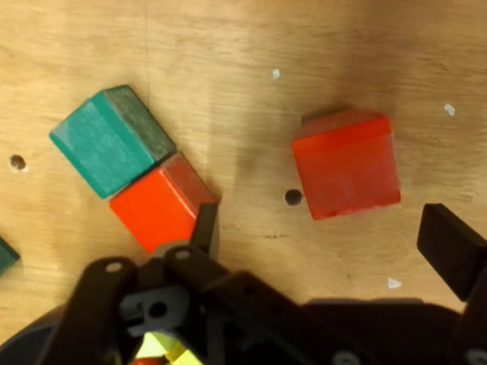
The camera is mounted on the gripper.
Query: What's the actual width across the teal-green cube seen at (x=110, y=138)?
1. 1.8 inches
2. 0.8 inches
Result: 1
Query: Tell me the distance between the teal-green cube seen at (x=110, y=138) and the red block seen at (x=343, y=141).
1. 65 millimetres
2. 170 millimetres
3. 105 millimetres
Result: 3
